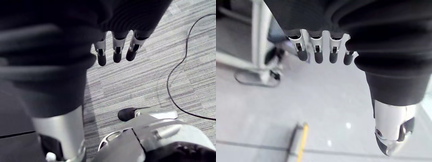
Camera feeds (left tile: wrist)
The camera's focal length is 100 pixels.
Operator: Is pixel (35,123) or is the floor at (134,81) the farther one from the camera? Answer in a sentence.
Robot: Comparing the floor at (134,81) and pixel (35,123), the more distant object is the floor at (134,81).
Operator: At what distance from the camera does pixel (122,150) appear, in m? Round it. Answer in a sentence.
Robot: From where the picture was taken, pixel (122,150) is about 0.11 m away.
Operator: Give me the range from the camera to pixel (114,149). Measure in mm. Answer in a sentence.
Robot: Looking through the camera, pixel (114,149) is about 117 mm away.
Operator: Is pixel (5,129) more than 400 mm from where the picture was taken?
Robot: no
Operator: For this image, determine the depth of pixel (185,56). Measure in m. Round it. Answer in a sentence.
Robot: The distance between the lens and pixel (185,56) is 0.56 m.
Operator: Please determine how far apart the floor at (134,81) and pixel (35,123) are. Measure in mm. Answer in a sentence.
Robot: Measured point to point, the floor at (134,81) and pixel (35,123) are 613 mm apart.
